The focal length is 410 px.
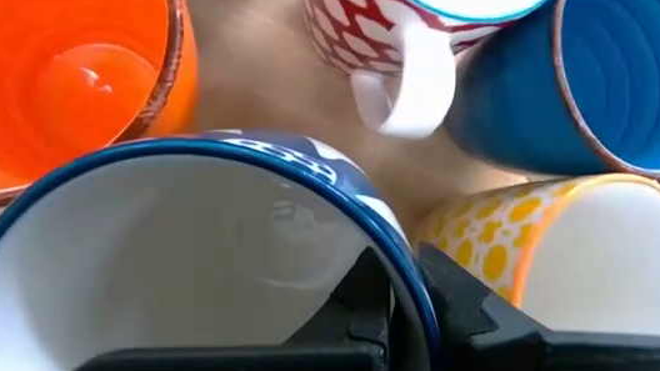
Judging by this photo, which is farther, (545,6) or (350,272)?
(545,6)

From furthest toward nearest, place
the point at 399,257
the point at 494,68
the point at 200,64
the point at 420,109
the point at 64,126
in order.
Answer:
the point at 200,64 > the point at 64,126 > the point at 494,68 > the point at 420,109 > the point at 399,257

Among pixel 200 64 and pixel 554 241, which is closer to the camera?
pixel 554 241

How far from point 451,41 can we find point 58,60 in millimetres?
161

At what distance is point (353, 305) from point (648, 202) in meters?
0.121

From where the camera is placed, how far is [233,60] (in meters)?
0.206

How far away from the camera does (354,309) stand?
69 millimetres

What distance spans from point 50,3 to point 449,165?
0.630ft

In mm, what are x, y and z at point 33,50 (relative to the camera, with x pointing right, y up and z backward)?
(-115, 53, -167)

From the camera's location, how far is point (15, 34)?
15.7 cm

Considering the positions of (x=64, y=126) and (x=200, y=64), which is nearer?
(x=64, y=126)

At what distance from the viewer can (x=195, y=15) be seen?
202mm

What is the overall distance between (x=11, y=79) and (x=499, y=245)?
19.1 cm

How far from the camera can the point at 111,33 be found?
0.177m

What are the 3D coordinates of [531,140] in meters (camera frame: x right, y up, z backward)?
(0.077, 0.017, -0.150)

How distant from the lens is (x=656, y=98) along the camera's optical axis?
0.167 metres

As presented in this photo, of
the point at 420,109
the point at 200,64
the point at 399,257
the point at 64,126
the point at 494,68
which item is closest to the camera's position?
the point at 399,257

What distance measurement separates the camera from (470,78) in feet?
0.599

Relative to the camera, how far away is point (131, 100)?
0.613 feet

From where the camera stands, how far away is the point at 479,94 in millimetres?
174

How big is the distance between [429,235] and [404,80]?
9.5 cm

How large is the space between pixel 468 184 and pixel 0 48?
21.7cm

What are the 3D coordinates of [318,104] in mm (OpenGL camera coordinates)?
(-6, 42, -213)
